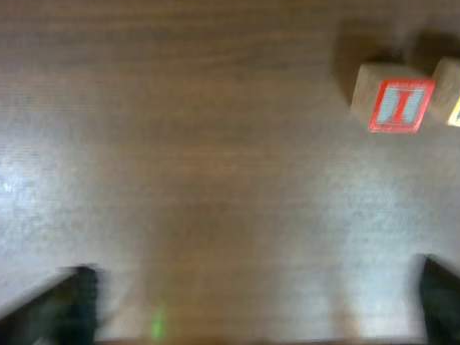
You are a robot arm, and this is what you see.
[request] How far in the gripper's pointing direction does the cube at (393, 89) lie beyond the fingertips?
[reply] Estimated 10.1 centimeters.
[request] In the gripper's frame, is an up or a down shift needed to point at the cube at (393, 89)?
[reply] Move up.
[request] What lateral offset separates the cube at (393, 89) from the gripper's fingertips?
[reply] Approximately 7.7 centimeters right.
